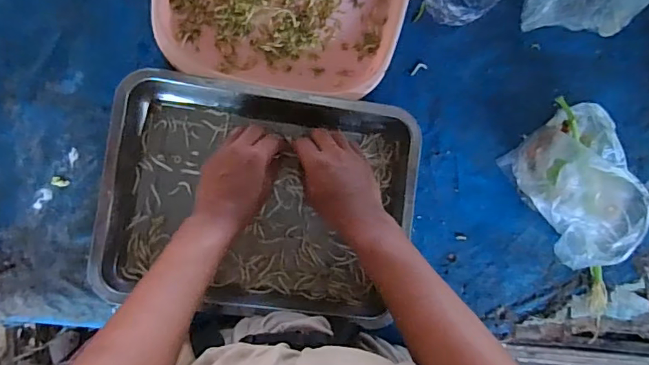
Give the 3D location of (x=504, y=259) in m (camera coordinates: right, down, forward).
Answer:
(0.232, 0.100, 0.631)

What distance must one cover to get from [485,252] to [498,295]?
0.185 ft

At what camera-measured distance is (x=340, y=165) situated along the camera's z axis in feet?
1.672

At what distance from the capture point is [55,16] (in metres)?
0.575

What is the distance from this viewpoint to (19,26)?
56.7 centimetres

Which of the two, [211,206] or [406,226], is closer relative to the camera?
[211,206]

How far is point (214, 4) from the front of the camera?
0.586m

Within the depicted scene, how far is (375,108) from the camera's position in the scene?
57.4cm

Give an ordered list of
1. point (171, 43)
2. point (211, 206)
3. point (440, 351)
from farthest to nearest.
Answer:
point (171, 43)
point (211, 206)
point (440, 351)

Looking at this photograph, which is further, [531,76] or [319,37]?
[531,76]

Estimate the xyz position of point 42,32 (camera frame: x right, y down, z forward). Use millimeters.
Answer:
(-329, -176, 572)

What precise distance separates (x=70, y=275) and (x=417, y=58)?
49.8 cm

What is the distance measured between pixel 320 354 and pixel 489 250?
1.013 feet

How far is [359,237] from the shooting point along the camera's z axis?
1.621ft

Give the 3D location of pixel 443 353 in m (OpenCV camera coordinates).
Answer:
(0.105, 0.151, 0.431)

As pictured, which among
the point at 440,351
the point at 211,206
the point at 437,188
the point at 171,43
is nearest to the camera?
the point at 440,351

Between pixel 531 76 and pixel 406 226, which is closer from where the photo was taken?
pixel 406 226

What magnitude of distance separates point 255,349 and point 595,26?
1.897ft

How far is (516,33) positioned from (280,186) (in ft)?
1.222

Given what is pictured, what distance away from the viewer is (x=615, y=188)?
59.7cm

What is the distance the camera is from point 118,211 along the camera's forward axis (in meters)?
0.543

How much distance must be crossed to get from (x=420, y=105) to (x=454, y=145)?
0.220ft

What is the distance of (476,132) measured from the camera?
0.643 meters
